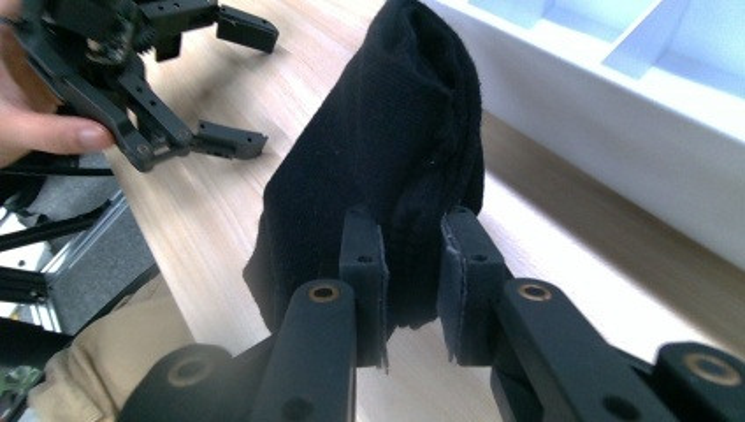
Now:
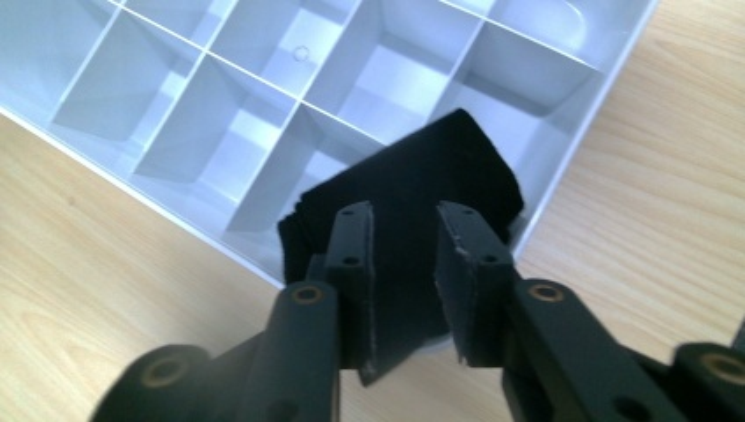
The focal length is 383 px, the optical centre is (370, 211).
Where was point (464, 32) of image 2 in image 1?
out of view
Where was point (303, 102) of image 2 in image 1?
out of view
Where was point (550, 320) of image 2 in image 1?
on the gripper
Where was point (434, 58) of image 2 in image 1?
out of view
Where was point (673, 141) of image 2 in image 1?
out of view
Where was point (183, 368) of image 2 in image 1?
on the gripper
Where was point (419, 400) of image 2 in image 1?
out of view
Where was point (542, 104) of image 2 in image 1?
out of view
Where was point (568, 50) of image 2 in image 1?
out of view
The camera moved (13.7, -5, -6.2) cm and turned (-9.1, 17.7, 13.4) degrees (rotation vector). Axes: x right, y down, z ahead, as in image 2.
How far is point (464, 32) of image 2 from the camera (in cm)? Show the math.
In image 1: out of view, so can't triangulate
Depth ≈ 20.9 cm
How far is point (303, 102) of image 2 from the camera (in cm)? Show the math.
In image 1: out of view, so can't triangulate
Depth ≈ 19.4 cm
